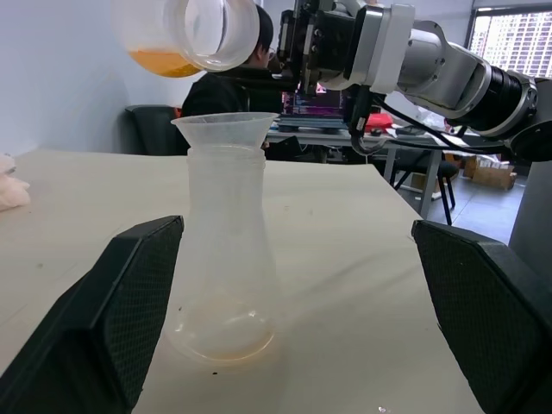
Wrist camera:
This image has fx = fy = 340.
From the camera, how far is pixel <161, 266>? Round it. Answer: ~3 inches
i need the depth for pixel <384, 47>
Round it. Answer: ~9 inches
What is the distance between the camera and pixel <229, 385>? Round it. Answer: ~8 inches
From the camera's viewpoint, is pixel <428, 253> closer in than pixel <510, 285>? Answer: no
